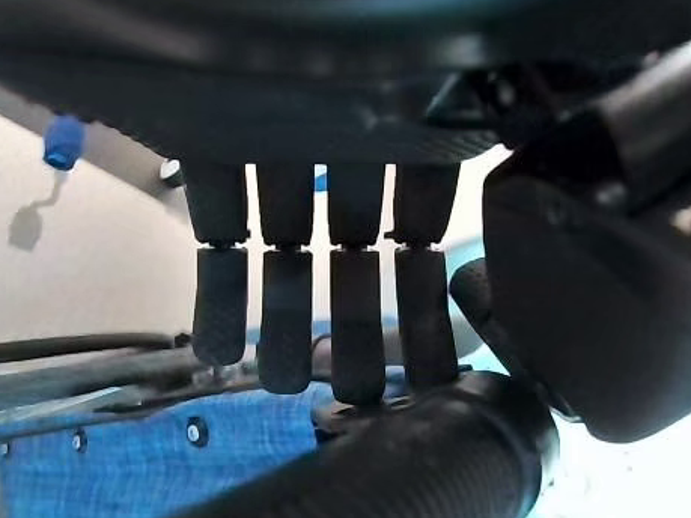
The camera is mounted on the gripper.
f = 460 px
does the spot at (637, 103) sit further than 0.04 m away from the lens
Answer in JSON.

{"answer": true}

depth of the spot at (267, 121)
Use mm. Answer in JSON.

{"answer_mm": 67}

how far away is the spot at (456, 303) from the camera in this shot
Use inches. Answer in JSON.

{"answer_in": 5.1}

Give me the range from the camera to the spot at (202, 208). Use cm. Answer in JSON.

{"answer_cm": 12.9}

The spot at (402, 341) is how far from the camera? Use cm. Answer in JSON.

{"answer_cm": 12.8}

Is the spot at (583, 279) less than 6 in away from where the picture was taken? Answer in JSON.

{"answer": true}

